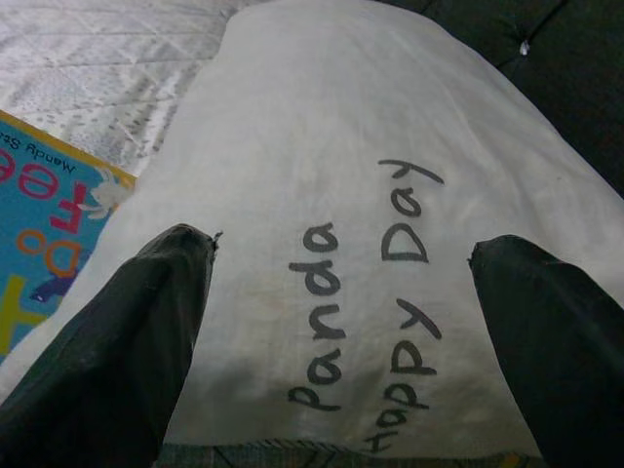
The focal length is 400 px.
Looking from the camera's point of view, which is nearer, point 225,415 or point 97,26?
point 225,415

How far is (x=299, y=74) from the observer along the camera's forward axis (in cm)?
26.2

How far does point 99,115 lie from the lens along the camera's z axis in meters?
0.438

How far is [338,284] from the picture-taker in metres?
0.168

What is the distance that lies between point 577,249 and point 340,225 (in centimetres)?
11.8

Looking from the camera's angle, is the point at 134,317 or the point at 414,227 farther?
the point at 414,227

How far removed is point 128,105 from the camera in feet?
1.532

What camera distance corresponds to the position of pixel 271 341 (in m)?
0.164

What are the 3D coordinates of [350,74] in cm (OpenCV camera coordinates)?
(2.5, -10.3, 26.0)

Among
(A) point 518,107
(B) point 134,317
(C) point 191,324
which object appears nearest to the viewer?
(B) point 134,317

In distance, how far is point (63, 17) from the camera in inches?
23.49

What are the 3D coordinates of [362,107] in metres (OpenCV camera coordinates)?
(0.029, -0.071, 0.228)

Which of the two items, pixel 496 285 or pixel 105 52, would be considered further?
pixel 105 52

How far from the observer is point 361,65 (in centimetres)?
27.2

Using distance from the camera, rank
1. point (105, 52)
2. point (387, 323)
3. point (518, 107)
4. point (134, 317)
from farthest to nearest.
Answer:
point (105, 52) → point (518, 107) → point (387, 323) → point (134, 317)

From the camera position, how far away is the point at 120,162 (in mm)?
391

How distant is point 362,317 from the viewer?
16.6 centimetres

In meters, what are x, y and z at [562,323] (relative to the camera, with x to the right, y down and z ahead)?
(0.043, 0.016, 0.068)

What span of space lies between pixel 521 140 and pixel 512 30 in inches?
11.88

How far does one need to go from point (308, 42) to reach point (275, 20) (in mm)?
82

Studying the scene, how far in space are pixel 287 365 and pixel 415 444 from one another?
7.9cm

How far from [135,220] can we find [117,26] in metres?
0.579

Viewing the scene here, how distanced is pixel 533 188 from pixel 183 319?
198 millimetres
